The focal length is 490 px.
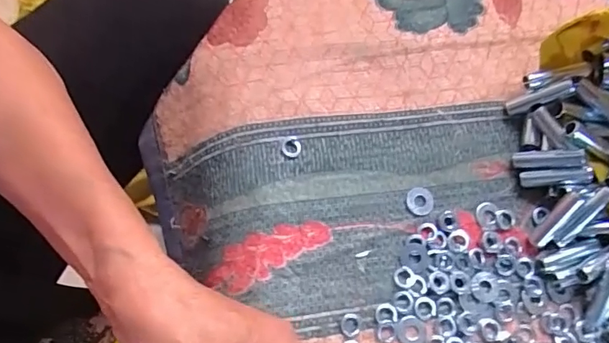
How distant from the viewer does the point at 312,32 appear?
342mm

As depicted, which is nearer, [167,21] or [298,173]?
[298,173]

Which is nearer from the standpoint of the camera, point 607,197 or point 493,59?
point 607,197

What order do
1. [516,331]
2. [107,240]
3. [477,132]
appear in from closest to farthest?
[107,240] → [516,331] → [477,132]

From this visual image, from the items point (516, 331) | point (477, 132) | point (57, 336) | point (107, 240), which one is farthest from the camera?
point (57, 336)

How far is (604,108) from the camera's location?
0.336 m

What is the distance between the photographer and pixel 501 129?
34.6 centimetres

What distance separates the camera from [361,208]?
0.321 m

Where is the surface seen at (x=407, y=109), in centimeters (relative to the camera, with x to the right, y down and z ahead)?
(7.2, -4.4, 34.2)

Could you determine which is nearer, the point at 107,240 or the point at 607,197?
the point at 107,240

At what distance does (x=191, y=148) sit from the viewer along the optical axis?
13.57 inches

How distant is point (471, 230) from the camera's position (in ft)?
1.064

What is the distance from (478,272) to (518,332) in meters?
0.043

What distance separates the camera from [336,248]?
1.024 feet

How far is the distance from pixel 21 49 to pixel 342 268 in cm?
23.6

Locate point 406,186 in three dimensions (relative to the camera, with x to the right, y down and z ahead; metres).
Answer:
(0.069, 0.010, 0.329)

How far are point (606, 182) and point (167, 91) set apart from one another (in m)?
0.302

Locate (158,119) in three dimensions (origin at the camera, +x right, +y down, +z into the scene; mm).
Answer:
(-108, -38, 361)

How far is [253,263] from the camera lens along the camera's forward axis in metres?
0.300

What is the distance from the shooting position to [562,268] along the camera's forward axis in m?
0.314

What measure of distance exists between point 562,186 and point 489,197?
0.047 meters

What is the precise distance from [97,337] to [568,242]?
39.5cm

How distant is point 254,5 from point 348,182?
0.145m
